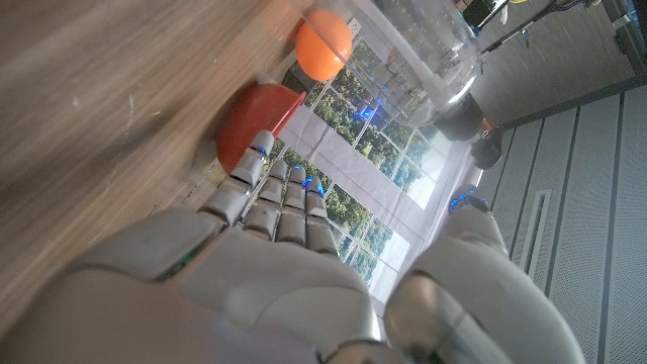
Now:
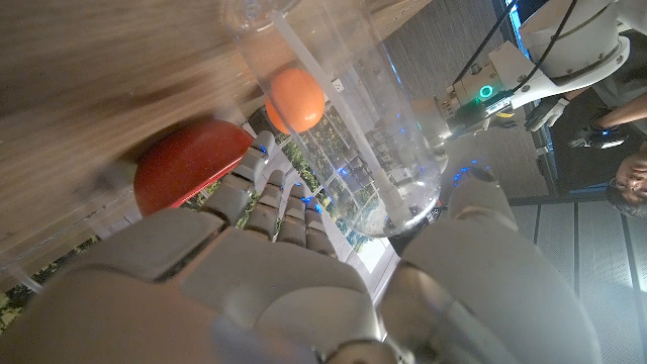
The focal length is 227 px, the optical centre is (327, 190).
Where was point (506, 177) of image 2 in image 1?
[571, 72]
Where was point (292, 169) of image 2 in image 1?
[328, 127]
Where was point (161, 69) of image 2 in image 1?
[229, 35]
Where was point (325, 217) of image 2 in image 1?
[368, 166]
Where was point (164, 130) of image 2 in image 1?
[228, 102]
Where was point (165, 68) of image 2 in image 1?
[231, 34]
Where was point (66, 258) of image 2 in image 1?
hidden
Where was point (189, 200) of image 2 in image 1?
hidden
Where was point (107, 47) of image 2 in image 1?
[205, 20]
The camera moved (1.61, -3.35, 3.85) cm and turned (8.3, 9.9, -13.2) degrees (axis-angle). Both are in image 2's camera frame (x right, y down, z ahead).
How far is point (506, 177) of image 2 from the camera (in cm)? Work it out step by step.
Same point in image 1: (571, 72)
Lens distortion: small, but non-square pixels can throw off triangulation
Depth ≈ 181.5 cm
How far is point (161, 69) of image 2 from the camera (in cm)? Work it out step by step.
Same point in image 1: (229, 35)
Lens distortion: small, but non-square pixels can throw off triangulation
Depth ≈ 12.4 cm
